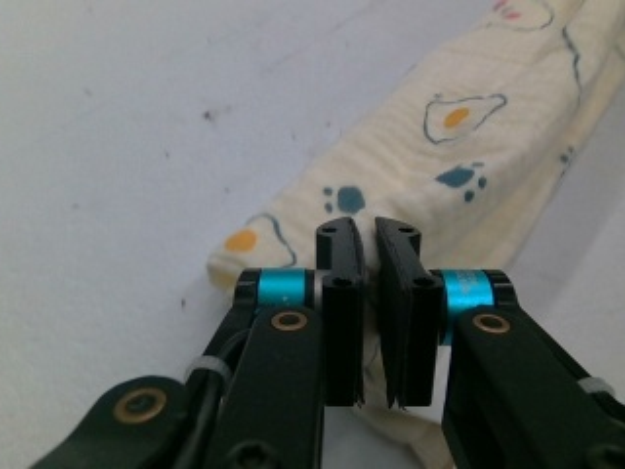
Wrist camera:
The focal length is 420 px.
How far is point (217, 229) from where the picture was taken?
Roughly 5.9 in.
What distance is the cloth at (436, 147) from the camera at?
Roughly 6.0 in.
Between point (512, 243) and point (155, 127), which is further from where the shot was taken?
Point (155, 127).
